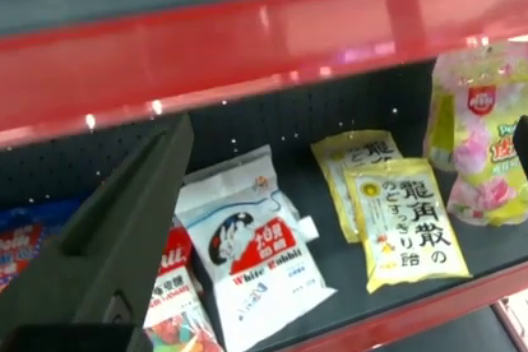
Need depth of the flat snack bags from the camera.
Options: 561 mm | 1133 mm
Answer:
561 mm
Give your best guess for how wide the flat snack bags is.
Options: 258 mm | 124 mm
Answer:
124 mm
